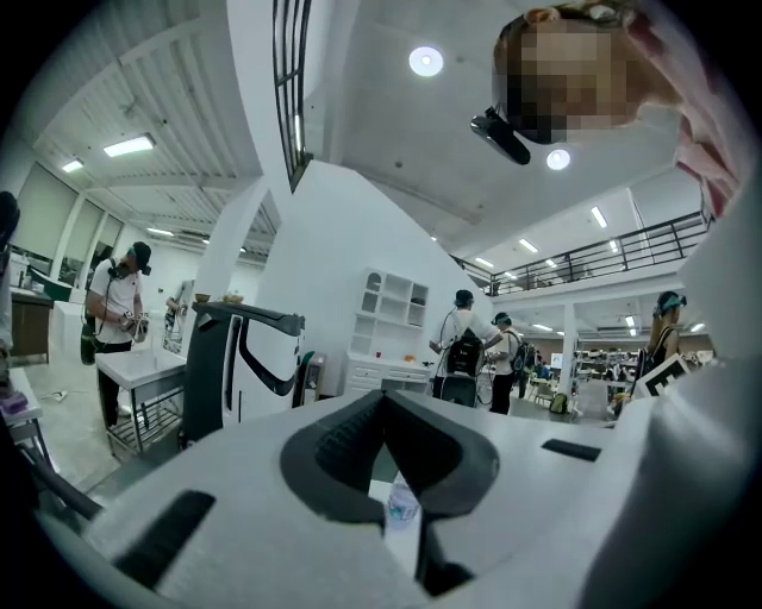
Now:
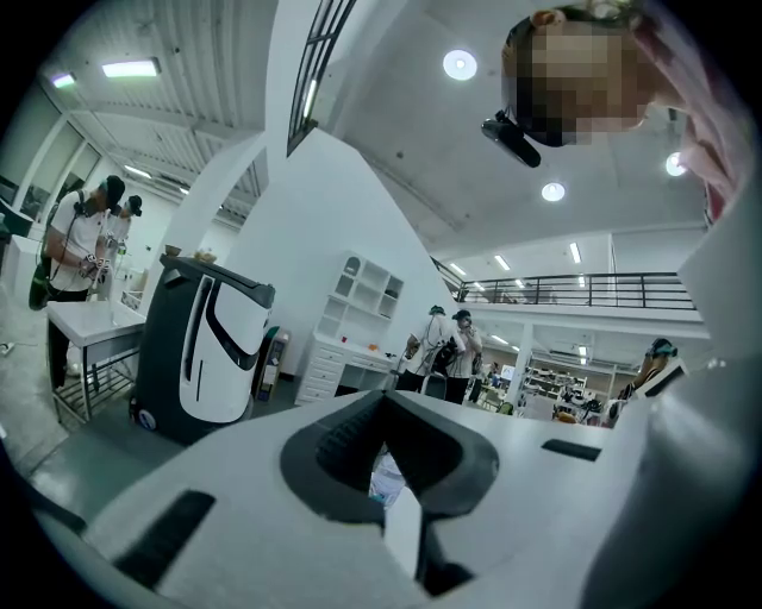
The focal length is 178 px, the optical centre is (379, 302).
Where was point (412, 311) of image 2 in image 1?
[443, 314]
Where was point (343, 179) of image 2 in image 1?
[348, 201]
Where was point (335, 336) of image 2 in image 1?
[368, 352]
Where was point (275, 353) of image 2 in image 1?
[312, 377]
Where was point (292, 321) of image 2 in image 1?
[326, 345]
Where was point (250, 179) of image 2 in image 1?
[264, 219]
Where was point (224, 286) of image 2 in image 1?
[252, 321]
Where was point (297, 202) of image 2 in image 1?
[310, 233]
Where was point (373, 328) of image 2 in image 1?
[406, 339]
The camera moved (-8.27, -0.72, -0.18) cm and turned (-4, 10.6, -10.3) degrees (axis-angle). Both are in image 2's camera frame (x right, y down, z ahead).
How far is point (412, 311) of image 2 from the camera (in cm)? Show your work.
Same point in image 1: (443, 314)
Lens distortion: small
Corrected for the turn = (443, 314) rotated by (4, -10.6, 10.3) degrees = (406, 309)
Disparity in x = 406 - 412 = -6 px, too small to triangulate
Estimated depth ~ 289.4 cm
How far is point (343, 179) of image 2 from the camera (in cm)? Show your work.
Same point in image 1: (348, 201)
Lens distortion: too large to triangulate
Estimated depth ~ 231.8 cm
